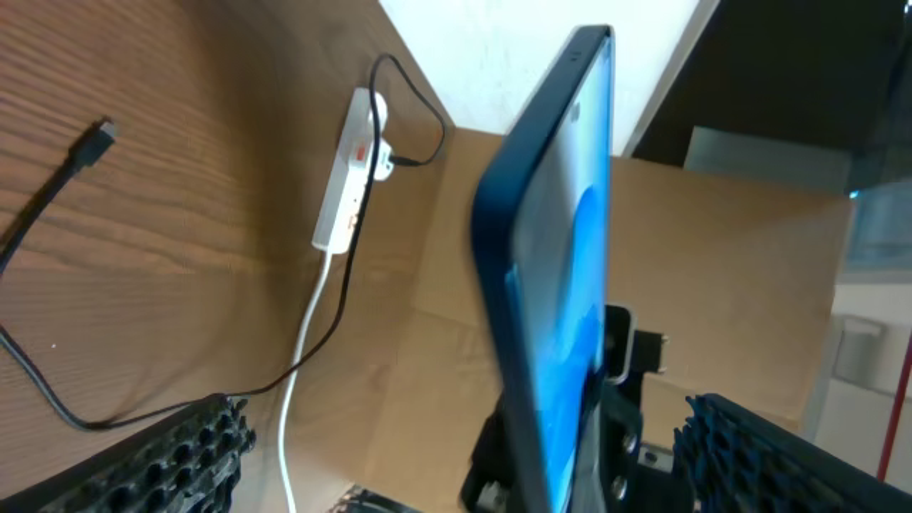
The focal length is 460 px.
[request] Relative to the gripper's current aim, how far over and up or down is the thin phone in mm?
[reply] right by 13 mm, then up by 48 mm
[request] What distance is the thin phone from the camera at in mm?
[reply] 70 mm
